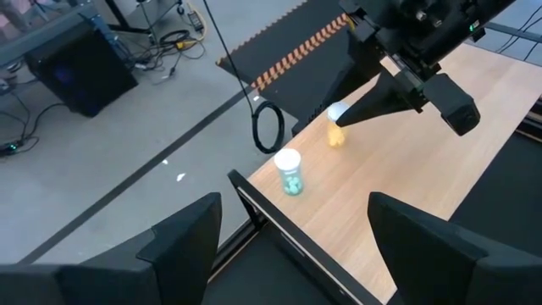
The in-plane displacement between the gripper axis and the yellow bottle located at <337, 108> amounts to 5.7cm to the right and 0.2cm up.
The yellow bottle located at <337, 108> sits 29.1cm from the camera.
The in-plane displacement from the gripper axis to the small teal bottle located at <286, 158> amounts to 0.3cm to the right and 4.1cm down.
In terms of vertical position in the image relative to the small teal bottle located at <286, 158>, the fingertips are further down.
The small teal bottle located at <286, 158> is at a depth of 27.4cm.
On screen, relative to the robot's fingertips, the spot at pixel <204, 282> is lower.
